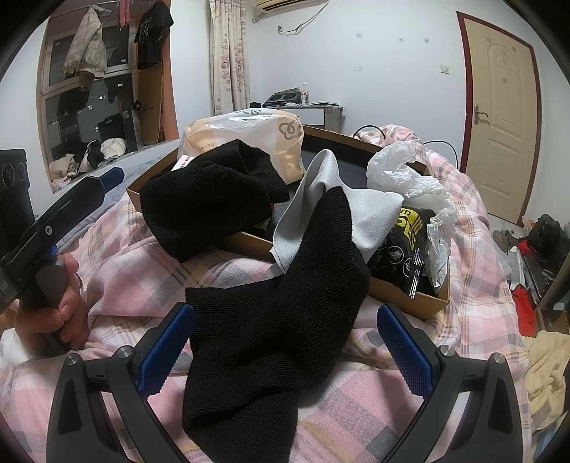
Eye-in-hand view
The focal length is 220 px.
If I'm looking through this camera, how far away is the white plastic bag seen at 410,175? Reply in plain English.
As far as I can tell, the white plastic bag seen at 410,175 is 144 millimeters from the camera.
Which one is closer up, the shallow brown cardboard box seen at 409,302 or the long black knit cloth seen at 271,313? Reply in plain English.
The shallow brown cardboard box seen at 409,302 and the long black knit cloth seen at 271,313 differ in depth, and the closer of them is the long black knit cloth.
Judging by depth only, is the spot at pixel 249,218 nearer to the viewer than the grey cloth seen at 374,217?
No.
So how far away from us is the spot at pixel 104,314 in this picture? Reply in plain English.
The spot at pixel 104,314 is at a depth of 127 millimeters.
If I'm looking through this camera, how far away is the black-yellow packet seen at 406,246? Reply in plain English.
The z-distance from the camera to the black-yellow packet seen at 406,246 is 121 millimeters.
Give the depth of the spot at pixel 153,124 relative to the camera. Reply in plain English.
The camera's distance to the spot at pixel 153,124 comes out to 1469 millimeters.
